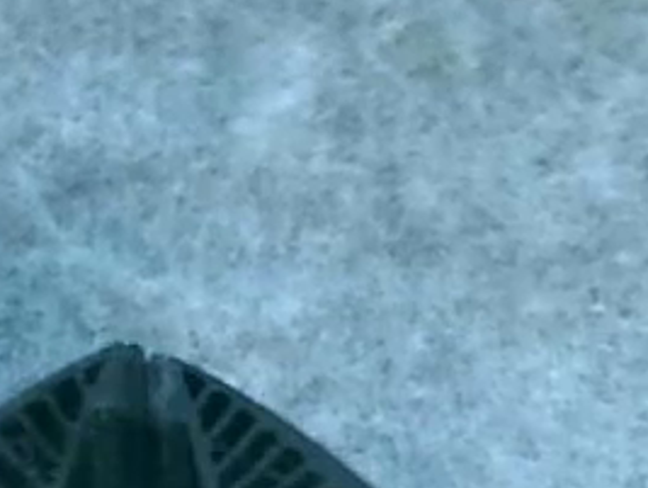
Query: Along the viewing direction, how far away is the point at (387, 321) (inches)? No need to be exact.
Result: The depth is 5 in.
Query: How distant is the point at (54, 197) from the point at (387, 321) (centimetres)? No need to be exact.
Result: 4 cm
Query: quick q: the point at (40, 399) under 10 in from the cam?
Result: Yes.
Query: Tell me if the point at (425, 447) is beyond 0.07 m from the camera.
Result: Yes.
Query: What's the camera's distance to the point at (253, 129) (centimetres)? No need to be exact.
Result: 13 cm.
